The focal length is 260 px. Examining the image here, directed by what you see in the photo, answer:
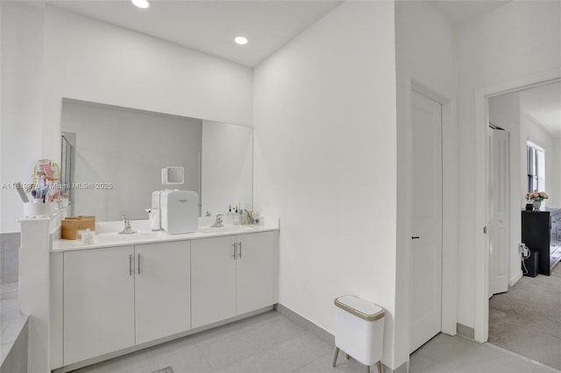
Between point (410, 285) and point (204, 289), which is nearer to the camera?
point (410, 285)

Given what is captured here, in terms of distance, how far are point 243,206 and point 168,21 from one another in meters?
2.08

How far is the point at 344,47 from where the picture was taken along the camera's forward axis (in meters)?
2.26

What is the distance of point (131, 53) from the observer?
8.63ft

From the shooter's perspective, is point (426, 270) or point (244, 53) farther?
point (244, 53)

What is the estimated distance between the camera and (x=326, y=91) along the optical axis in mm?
2434

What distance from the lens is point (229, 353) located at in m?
2.18

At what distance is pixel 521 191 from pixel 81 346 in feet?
18.4

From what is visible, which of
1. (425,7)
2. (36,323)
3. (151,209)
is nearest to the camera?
(36,323)

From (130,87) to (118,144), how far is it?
0.58 m

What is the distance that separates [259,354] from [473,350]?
177cm

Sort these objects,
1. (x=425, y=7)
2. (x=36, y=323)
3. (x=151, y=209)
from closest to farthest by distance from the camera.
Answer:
(x=36, y=323), (x=425, y=7), (x=151, y=209)

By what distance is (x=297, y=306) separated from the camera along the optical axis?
2691 mm

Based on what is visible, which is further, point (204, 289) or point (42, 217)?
point (204, 289)

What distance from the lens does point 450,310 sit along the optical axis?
96.0 inches

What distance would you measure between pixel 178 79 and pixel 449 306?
11.6ft

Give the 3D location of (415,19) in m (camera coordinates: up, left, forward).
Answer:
(1.29, -1.04, 2.04)

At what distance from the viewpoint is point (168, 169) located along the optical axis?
274 centimetres

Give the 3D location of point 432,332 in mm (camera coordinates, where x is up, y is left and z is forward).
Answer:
(-1310, -1365, 2375)

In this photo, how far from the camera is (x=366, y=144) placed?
6.79 ft

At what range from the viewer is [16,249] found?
2248 mm

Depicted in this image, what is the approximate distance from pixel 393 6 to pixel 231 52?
1.83m

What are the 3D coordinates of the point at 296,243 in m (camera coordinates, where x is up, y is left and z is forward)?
(-0.59, -0.17, 2.74)
